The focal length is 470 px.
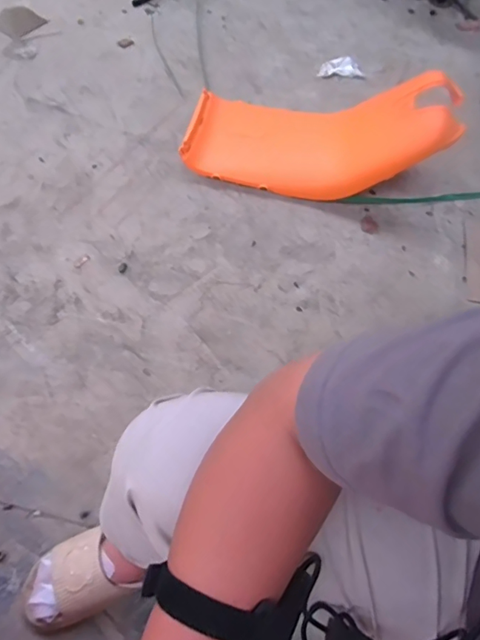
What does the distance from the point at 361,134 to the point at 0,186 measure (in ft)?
3.04

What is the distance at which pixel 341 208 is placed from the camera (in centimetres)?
123.4

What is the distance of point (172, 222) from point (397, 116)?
0.61m

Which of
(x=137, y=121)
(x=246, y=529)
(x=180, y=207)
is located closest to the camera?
(x=246, y=529)

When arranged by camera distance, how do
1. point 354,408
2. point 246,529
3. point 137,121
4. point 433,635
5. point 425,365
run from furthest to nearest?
1. point 137,121
2. point 433,635
3. point 246,529
4. point 354,408
5. point 425,365

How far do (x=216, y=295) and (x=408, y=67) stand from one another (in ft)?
3.92

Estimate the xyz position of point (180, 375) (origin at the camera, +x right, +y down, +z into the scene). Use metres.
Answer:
(-0.125, 0.115, 0.985)

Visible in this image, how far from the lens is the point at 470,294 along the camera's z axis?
1.15 metres

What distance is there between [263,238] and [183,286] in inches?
9.72

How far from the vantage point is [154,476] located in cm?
38.0

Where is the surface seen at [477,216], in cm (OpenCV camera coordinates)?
(66.1, -28.9, 128.8)

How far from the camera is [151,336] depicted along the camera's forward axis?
102.6 cm

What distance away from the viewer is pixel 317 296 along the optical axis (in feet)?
3.60

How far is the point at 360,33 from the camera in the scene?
5.676 feet

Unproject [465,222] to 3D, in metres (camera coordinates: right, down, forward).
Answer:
(0.617, -0.267, 1.267)

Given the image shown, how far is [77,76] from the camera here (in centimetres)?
145.9

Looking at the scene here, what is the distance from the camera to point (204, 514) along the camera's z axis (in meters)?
0.32

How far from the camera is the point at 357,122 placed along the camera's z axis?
1.15 metres

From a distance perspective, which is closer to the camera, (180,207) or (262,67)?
(180,207)

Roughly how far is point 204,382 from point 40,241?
53.5 cm

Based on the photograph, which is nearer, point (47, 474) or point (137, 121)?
point (47, 474)

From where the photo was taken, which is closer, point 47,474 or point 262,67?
point 47,474

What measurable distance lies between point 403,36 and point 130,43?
102.1cm
